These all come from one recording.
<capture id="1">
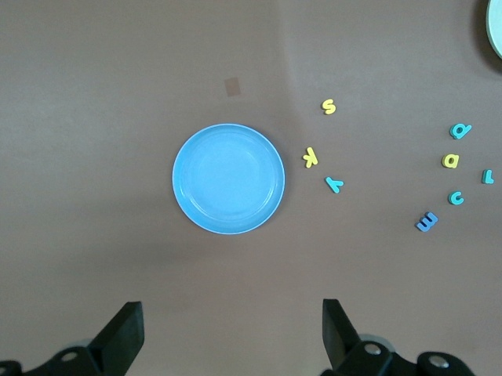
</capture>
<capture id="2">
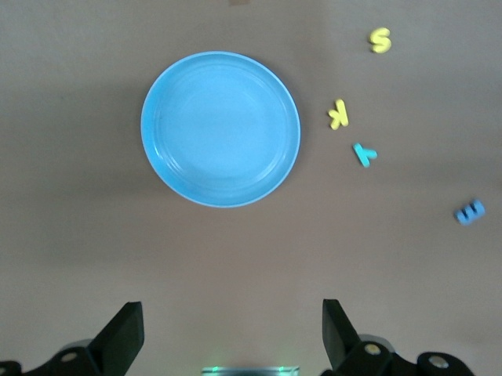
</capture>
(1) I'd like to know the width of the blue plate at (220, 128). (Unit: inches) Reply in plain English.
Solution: The physical width of the blue plate at (220, 128) comes out to 7.8 in.
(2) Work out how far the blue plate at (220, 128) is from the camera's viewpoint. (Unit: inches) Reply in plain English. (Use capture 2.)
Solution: The camera is separated from the blue plate at (220, 128) by 15.5 in.
